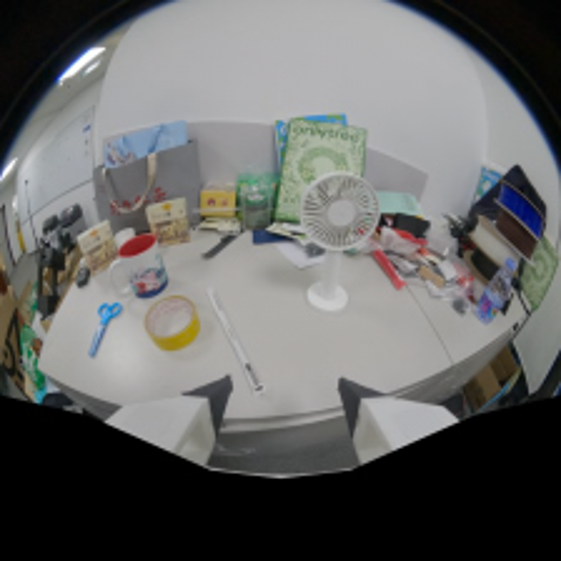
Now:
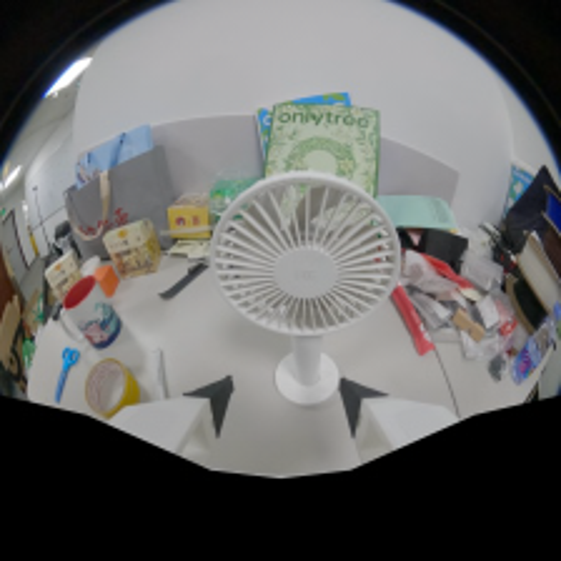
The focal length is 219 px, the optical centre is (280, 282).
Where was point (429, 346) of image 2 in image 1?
[403, 284]
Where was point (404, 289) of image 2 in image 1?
[382, 252]
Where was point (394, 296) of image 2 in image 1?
[375, 256]
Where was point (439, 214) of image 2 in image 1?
[408, 205]
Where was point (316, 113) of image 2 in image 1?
[322, 129]
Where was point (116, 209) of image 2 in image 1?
[156, 187]
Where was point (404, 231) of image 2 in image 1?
[381, 217]
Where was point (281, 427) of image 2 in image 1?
[317, 325]
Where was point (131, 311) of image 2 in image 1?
[175, 268]
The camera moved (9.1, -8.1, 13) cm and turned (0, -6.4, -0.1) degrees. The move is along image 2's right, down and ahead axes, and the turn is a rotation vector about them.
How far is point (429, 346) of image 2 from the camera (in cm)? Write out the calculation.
Same point in image 1: (403, 284)
Lens distortion: too large to triangulate
Depth by eye ≈ 22.7 cm
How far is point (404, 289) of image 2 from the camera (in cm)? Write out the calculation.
Same point in image 1: (382, 252)
Lens distortion: too large to triangulate
Depth by eye ≈ 30.9 cm
